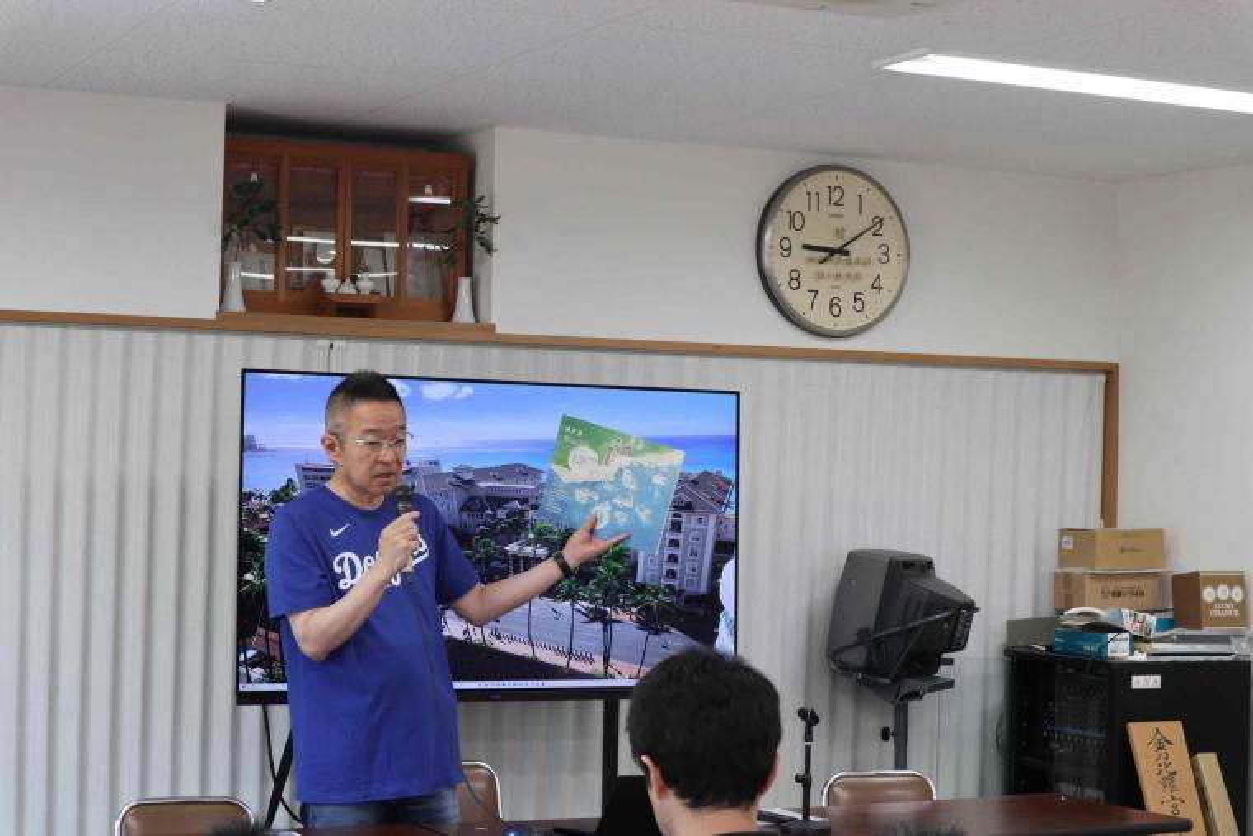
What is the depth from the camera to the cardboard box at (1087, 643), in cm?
645.3
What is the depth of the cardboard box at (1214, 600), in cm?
662.5
